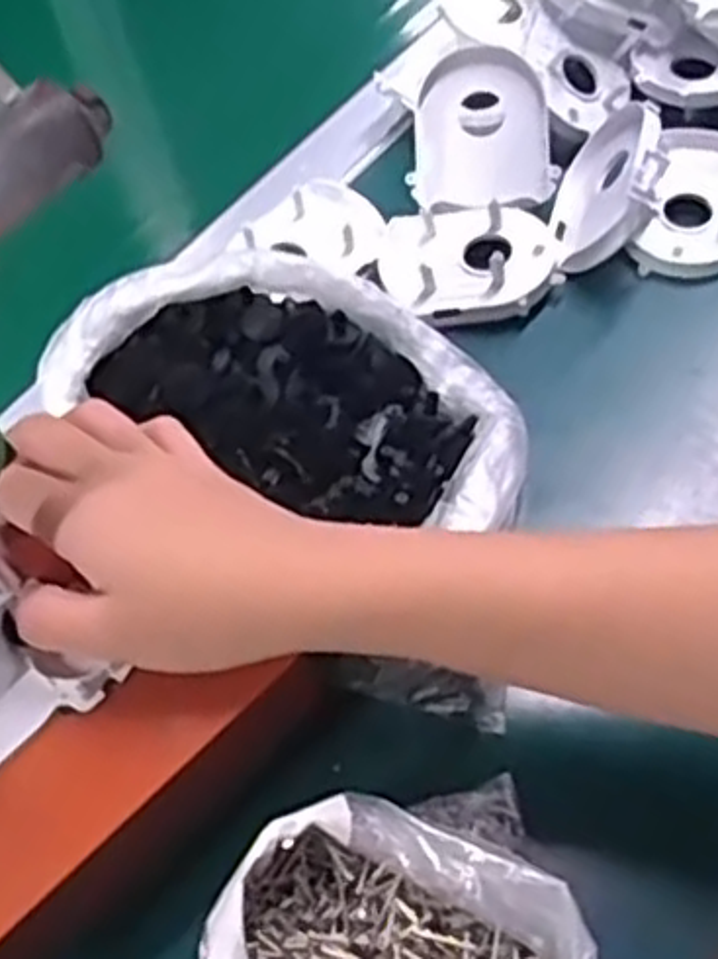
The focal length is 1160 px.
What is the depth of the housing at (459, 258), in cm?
56.2
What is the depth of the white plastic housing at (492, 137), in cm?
58.8
